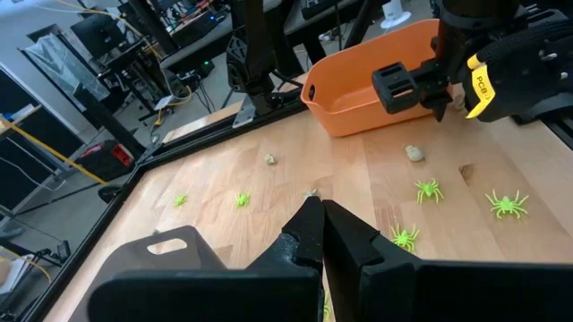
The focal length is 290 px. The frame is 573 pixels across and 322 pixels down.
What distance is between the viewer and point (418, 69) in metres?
0.301

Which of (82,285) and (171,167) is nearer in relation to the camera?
(82,285)

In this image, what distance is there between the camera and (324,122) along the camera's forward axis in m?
0.433

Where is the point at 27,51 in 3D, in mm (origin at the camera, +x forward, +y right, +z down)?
(3269, -2974, -1277)

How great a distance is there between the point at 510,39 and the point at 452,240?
0.167m

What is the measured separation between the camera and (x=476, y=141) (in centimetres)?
32.3

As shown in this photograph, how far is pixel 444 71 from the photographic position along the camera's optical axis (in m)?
0.287

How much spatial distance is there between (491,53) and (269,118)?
421 mm

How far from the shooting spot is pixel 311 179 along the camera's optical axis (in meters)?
0.407

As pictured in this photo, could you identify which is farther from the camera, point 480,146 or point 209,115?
point 209,115

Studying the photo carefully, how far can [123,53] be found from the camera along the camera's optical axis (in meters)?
3.433

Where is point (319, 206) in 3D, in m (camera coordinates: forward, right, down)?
(0.095, 0.010, 0.014)

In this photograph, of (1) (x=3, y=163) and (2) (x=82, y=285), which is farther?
(1) (x=3, y=163)

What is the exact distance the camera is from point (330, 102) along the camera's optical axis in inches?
20.19

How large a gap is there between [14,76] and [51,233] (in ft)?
6.399

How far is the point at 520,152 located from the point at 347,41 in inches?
12.25

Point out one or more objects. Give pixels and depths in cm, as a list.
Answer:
- orange tray (359,80): 50.0 cm
- lime-green spiders (507,203): 25.5 cm

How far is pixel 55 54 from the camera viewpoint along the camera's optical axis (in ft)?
10.953
